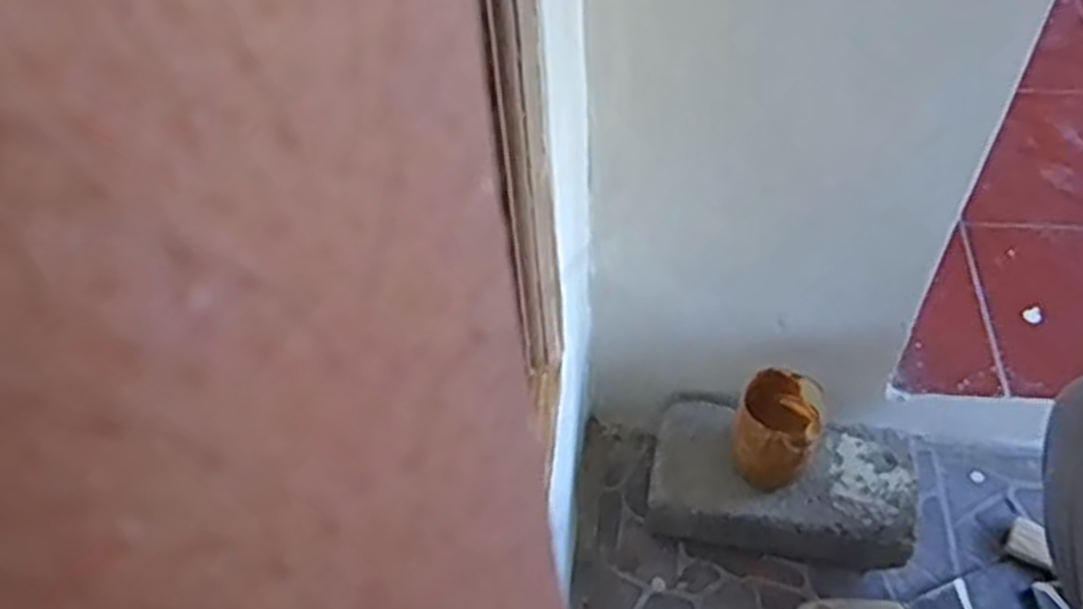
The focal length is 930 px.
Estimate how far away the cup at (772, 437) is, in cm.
72.0
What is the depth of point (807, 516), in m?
0.737
